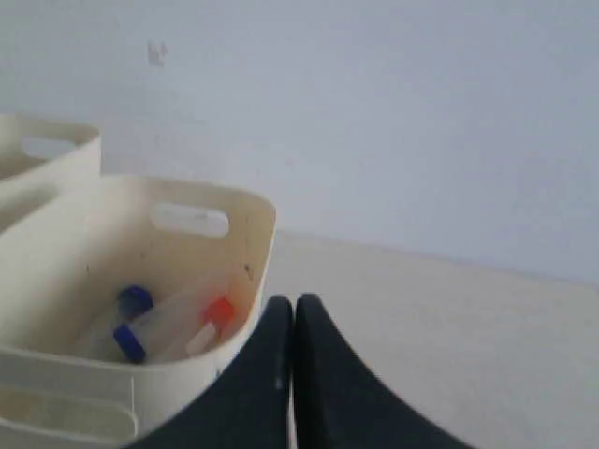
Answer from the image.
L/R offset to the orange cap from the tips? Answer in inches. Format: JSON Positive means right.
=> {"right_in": -3.1}
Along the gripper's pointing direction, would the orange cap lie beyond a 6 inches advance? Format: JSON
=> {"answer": true}
